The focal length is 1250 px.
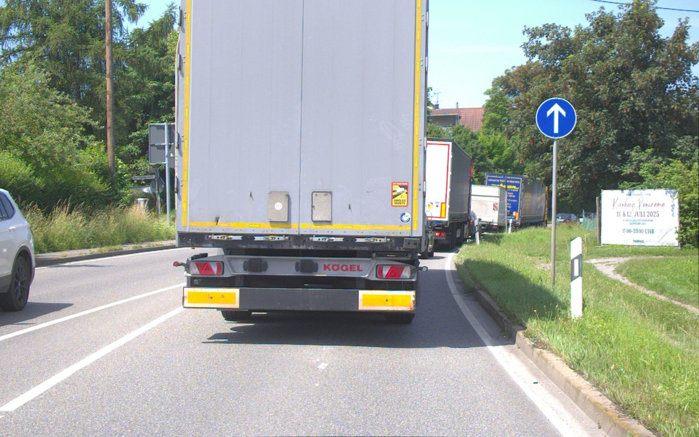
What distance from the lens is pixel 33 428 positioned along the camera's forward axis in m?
8.21

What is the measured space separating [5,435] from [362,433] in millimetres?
2300

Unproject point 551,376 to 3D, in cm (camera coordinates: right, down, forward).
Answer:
(179, 142, 1094)

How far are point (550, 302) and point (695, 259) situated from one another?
18.0 m

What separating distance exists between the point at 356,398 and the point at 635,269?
2148 centimetres

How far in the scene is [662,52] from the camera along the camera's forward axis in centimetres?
4281

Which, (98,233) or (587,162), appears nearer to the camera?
(98,233)

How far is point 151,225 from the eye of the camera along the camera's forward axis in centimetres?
3894

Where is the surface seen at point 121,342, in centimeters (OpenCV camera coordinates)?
(-236, 134, 1309)

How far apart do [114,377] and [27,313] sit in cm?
588

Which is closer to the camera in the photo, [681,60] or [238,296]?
[238,296]

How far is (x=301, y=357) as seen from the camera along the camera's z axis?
39.5ft

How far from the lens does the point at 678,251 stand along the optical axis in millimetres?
37378

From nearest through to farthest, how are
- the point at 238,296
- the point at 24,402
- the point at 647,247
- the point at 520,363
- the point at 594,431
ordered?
the point at 594,431 → the point at 24,402 → the point at 520,363 → the point at 238,296 → the point at 647,247

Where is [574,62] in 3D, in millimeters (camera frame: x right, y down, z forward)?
(7979, -5299, 43854)

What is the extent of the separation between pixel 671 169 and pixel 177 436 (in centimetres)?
3360

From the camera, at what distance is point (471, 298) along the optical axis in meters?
20.1

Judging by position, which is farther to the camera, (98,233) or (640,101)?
(640,101)

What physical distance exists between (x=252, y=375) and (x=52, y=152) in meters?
25.4

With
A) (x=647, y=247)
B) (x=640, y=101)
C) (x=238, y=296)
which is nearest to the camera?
(x=238, y=296)

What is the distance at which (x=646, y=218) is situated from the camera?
3951 cm

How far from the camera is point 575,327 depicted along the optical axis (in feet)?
43.2

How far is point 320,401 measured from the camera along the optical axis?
30.9ft
